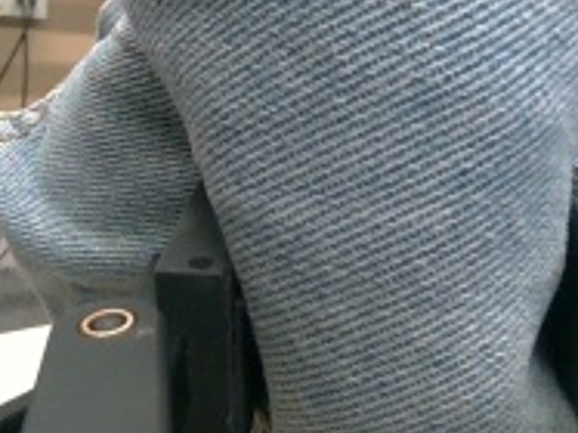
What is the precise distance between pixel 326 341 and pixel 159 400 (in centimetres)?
2.3

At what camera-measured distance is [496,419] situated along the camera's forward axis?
0.254 ft

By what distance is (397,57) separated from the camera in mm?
68

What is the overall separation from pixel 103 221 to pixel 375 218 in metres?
0.046

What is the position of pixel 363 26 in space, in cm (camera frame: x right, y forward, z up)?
(0.8, 6.8, 1.9)

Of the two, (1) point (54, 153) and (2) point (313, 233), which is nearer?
(2) point (313, 233)

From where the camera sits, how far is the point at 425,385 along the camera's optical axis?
0.251ft

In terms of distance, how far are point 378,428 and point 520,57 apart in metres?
0.045

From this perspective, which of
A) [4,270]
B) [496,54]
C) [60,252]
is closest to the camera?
[496,54]

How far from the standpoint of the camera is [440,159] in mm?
71

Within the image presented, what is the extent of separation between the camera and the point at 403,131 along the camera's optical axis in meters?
0.070

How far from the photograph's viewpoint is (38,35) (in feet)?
4.733

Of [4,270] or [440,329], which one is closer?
[440,329]

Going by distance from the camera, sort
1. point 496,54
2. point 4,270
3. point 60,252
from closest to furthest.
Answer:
1. point 496,54
2. point 60,252
3. point 4,270

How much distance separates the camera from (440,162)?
7.1cm

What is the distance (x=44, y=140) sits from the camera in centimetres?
11.0

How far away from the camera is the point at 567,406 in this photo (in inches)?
3.35

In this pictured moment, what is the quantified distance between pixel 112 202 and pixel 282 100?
0.039 meters

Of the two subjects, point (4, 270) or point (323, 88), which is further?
point (4, 270)

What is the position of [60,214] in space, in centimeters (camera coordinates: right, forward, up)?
(-3.4, 10.2, 0.0)

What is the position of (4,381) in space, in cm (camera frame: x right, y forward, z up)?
(-18.6, 45.4, -10.9)

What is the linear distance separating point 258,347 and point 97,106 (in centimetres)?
4.5
